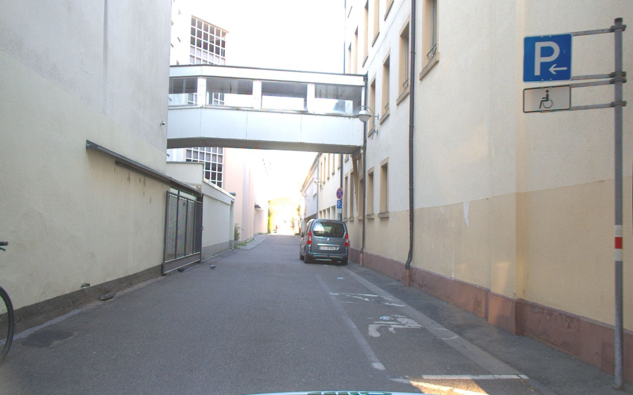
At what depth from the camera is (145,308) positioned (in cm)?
856

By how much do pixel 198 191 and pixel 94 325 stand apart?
12.1 meters

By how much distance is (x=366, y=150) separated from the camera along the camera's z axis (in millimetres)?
20685

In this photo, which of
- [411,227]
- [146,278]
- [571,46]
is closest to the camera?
[571,46]

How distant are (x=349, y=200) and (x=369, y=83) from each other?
7127mm

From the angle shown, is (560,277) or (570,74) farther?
(560,277)

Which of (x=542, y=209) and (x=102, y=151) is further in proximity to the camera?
(x=102, y=151)

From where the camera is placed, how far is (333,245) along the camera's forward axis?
70.7ft

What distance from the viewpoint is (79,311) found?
25.2ft

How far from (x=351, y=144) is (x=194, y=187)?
20.3 feet

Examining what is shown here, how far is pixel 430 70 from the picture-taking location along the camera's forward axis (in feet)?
37.9

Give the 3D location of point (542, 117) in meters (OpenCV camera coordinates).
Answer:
(2.01, -0.67, 4.84)

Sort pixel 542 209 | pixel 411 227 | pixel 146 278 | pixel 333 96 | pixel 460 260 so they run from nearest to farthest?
pixel 542 209, pixel 460 260, pixel 146 278, pixel 411 227, pixel 333 96

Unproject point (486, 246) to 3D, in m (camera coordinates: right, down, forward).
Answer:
(2.55, 0.77, 8.21)

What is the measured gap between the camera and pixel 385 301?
10752 mm

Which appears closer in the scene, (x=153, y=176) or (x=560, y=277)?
(x=560, y=277)

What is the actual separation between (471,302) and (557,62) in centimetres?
485

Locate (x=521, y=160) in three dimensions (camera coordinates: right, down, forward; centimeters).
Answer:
(257, -41, 685)

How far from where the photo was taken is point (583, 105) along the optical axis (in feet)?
15.1

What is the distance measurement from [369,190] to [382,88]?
12.6ft

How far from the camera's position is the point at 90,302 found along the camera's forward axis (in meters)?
8.04

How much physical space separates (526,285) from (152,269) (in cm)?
820

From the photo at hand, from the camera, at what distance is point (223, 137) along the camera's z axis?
20.3 metres
